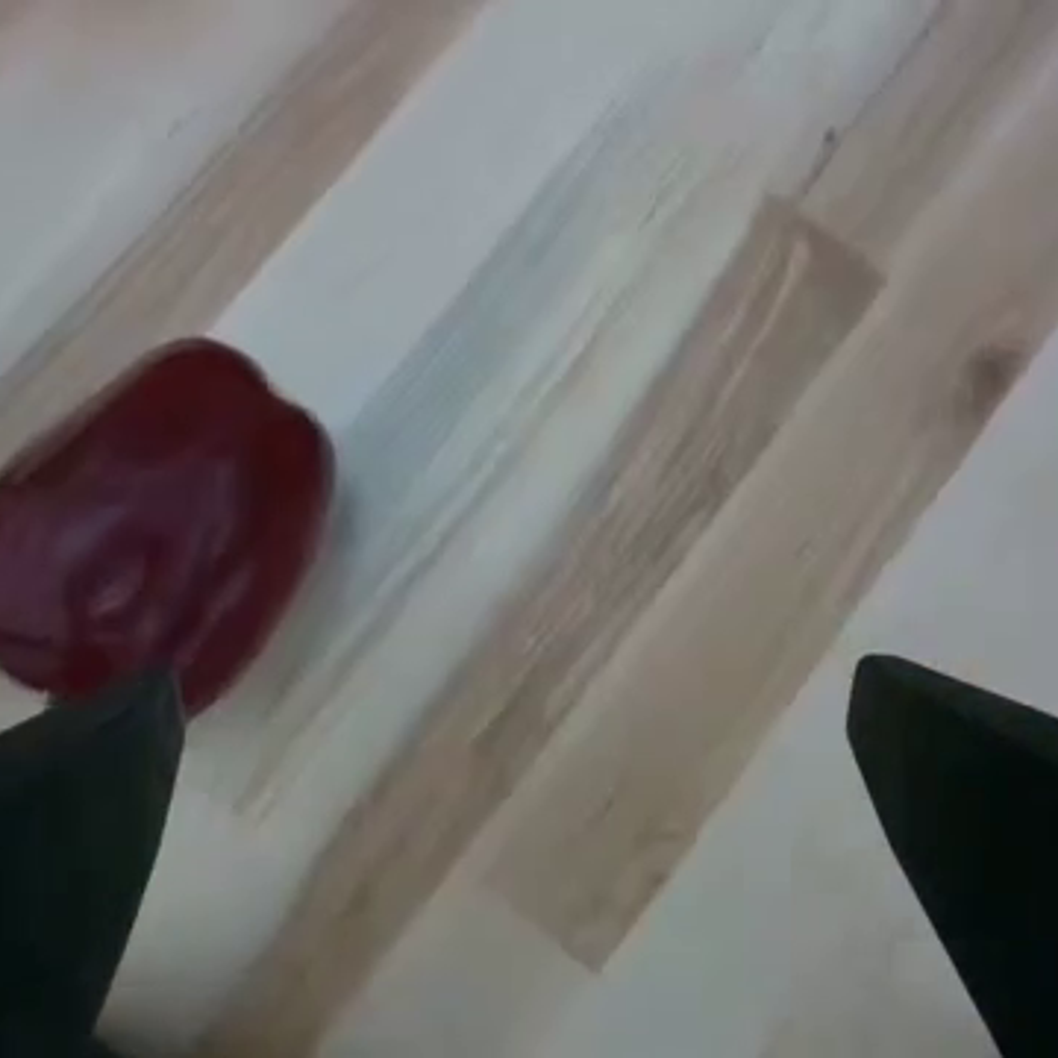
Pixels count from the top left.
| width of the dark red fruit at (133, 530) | 76 millimeters. |
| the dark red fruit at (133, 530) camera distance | 182 millimeters. |
